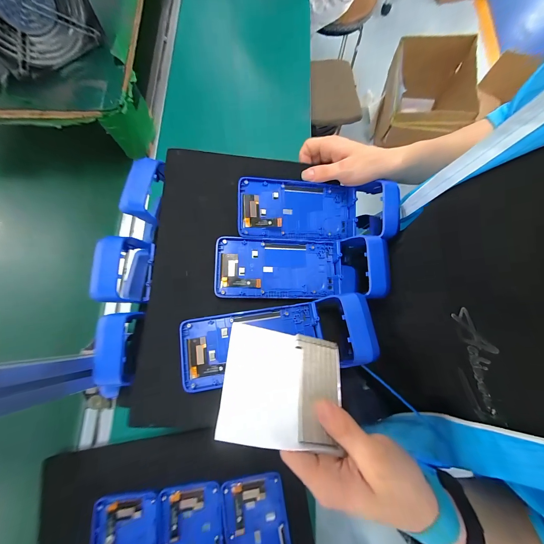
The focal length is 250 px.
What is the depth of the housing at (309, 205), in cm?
34.1
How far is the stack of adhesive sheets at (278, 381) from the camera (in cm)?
22.4
